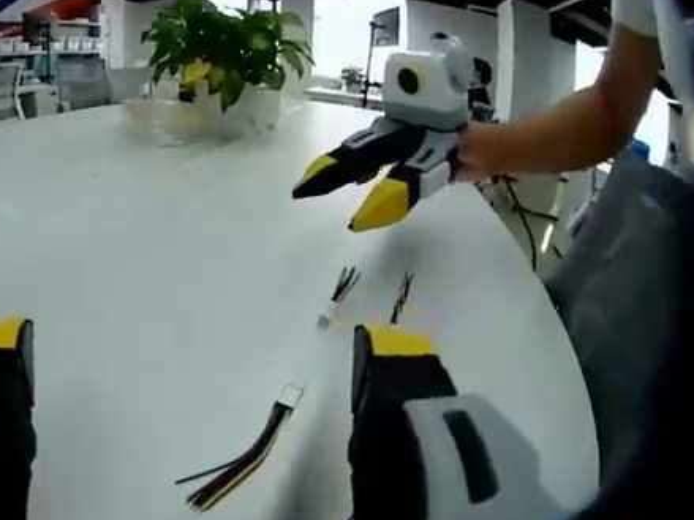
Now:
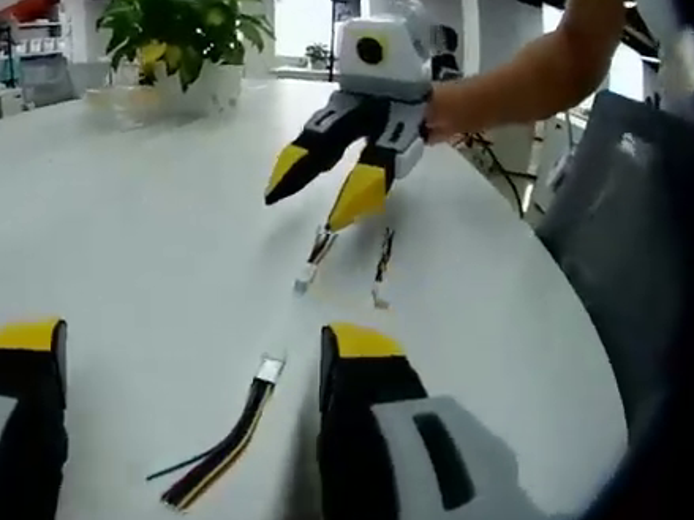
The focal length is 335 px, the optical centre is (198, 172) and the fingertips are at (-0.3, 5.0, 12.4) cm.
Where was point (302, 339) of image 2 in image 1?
[322, 368]
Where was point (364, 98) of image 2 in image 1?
[403, 125]
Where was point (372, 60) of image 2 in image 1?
[410, 90]
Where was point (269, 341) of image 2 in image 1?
[290, 368]
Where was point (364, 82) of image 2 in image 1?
[403, 111]
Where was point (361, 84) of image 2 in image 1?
[400, 112]
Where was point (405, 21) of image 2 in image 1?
[443, 57]
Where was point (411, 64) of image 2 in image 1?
[446, 96]
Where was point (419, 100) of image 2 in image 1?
[452, 130]
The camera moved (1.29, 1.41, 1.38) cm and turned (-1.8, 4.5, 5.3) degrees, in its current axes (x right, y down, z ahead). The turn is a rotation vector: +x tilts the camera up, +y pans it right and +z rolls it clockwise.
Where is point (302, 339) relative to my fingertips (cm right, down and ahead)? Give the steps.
In image 1: (322, 368)
Lens distortion: too large to triangulate
Depth by eye ≈ 15.1 cm
Right of the camera ≈ 5.4 cm
Down from the camera ≈ 8.6 cm
From the fingertips = (right, down, depth) - fingertips = (5.4, 8.6, 15.1) - (-0.3, 5.0, 12.4) = (5.7, 3.6, 2.7) cm
Is that point where the fingertips would close? no
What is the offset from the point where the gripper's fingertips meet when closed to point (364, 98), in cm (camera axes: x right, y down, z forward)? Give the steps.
In image 1: (403, 125)
Lens distortion: too large to triangulate
Depth by eye ≈ 24.7 cm
Right of the camera ≈ 13.7 cm
Down from the camera ≈ -6.1 cm
From the fingertips = (right, down, depth) - fingertips = (13.7, -6.1, 24.7) - (-0.3, 5.0, 12.4) = (14.0, -11.1, 12.3) cm
Is that point where the fingertips would close? no
